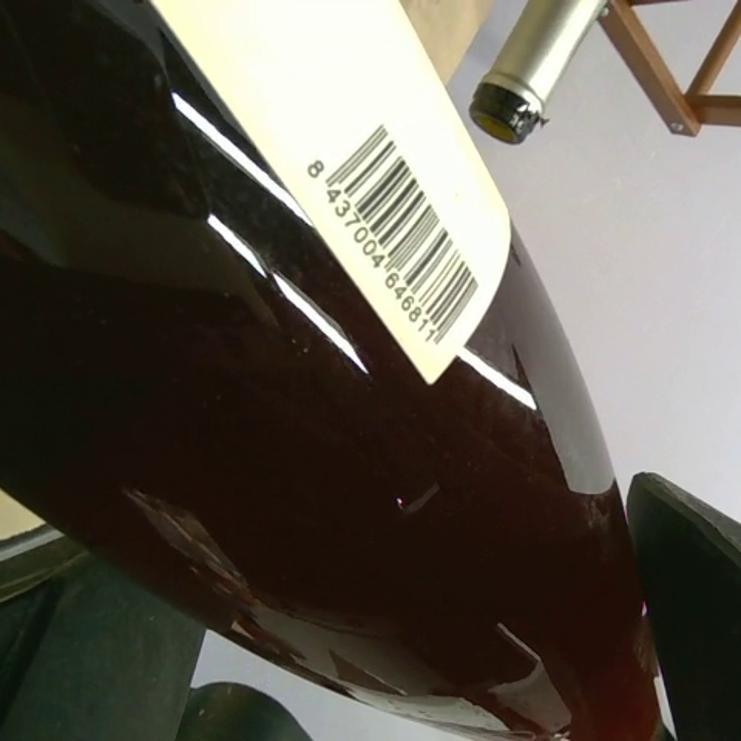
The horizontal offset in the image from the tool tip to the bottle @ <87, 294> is 2.8 cm left.
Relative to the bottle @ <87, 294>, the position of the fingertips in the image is lower.
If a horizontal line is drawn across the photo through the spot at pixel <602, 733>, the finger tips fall above it.
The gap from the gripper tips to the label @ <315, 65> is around 10.2 cm.
